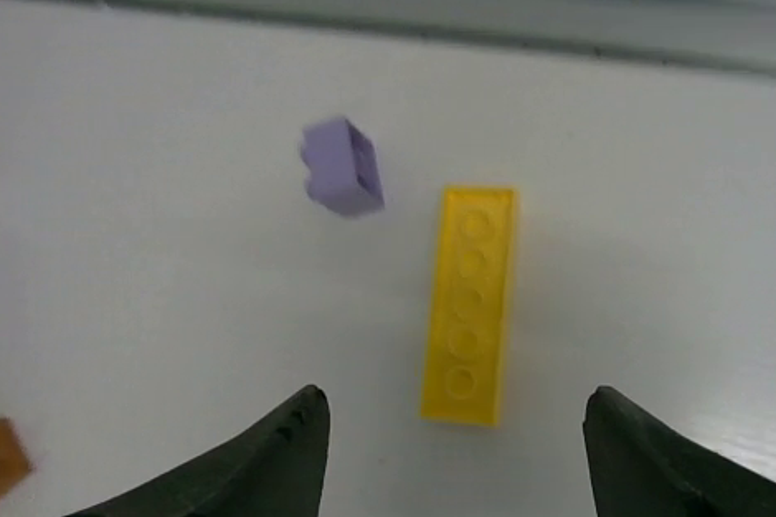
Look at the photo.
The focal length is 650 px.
Query: Would it be false to say the purple lego located at (337,156) is to the right of the long yellow lego located at (477,230) from the camera's view?
Result: Yes
Query: To set a cup at the far left of the pair in the image, next to which object should it go, the long yellow lego located at (477,230) or the purple lego located at (337,156)?
Result: The purple lego
